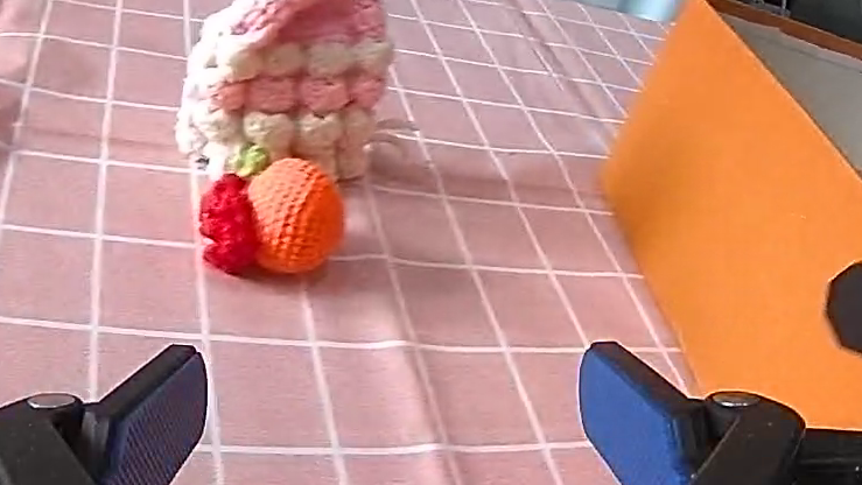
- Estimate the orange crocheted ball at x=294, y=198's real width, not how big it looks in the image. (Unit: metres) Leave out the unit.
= 0.032
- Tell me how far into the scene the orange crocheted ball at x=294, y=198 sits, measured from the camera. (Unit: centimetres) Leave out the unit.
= 30.9
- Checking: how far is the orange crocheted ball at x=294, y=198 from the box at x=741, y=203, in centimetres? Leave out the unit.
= 17.7
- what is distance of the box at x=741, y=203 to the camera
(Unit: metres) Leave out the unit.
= 0.333
